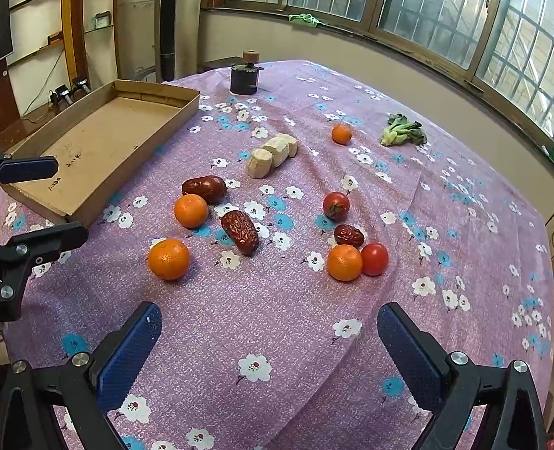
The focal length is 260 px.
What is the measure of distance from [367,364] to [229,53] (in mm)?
2133

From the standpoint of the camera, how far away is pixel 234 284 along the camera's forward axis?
216 millimetres

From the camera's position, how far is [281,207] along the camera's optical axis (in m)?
0.28

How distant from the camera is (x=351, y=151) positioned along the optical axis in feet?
1.27

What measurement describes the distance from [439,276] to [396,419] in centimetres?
16.9

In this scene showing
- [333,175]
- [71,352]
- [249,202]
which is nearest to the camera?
[71,352]

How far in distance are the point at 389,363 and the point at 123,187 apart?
33.7 cm

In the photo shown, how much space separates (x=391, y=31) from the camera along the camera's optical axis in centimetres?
106.6

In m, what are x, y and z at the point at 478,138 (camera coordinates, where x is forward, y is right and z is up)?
(0.937, 0.998, 0.428)

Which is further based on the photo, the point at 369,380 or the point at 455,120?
the point at 455,120

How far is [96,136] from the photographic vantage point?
31.1cm

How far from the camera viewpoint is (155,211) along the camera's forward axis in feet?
0.82

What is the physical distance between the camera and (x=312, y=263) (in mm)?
243

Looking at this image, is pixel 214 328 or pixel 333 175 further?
pixel 333 175

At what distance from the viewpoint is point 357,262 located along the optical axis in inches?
8.84

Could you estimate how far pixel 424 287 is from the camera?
235 mm

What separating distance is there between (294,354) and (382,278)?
114 mm

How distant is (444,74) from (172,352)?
1.43 metres

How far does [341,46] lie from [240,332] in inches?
59.66

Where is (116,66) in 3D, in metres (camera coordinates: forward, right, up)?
(1.479, -1.268, 1.275)

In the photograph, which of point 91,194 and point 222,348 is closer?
point 222,348

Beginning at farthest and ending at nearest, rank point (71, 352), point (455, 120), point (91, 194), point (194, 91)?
point (455, 120)
point (194, 91)
point (91, 194)
point (71, 352)

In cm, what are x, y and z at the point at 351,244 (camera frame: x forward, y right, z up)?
(25.5, 7.6, -2.0)
